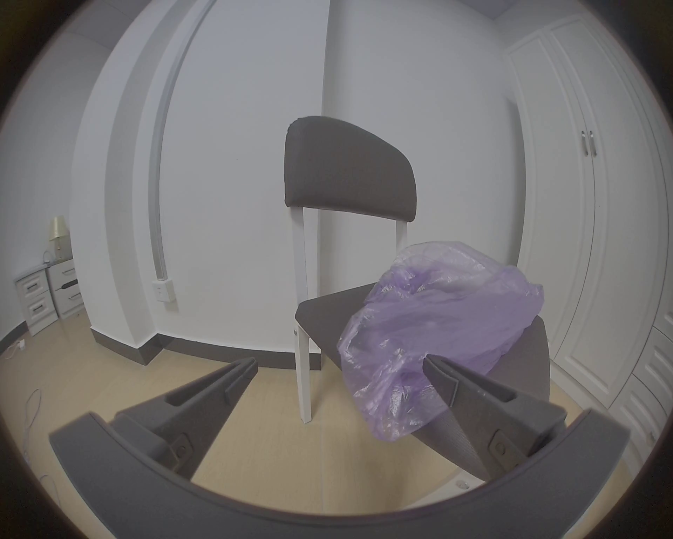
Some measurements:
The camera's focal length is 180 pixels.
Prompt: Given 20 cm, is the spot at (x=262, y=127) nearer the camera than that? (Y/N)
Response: N

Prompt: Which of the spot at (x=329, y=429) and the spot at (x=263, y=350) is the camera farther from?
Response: the spot at (x=263, y=350)

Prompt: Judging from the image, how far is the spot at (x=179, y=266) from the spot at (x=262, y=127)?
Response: ~57.7 cm

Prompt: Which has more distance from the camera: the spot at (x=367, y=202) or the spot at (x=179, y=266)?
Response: the spot at (x=179, y=266)

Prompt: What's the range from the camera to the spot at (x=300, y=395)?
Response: ~42.8 cm

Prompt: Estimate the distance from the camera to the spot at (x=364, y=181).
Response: ~35.5 cm

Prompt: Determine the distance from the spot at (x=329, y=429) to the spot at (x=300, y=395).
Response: ~16.2 cm

